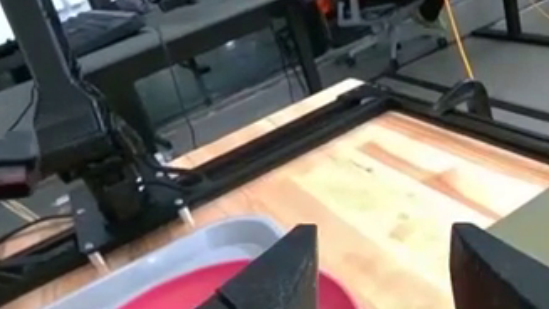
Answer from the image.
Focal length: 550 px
So how far is point 219,202 from point 136,108?
a: 0.772 metres
b: 0.388 metres
c: 0.195 metres
b
So how far is point 439,15 from point 412,230?
a: 4.921 metres
b: 7.322 metres
c: 2.223 metres
d: 3.307 metres
d
So how far is point 486,9 from point 101,303?
a: 2.041 metres
b: 7.462 metres
c: 3.903 metres
c
Depth-wise, which is further back, point 486,9 or point 101,303?
a: point 101,303
b: point 486,9
b
What's the camera's distance to point 219,202?
a: 1.255 metres
b: 0.677 metres
b
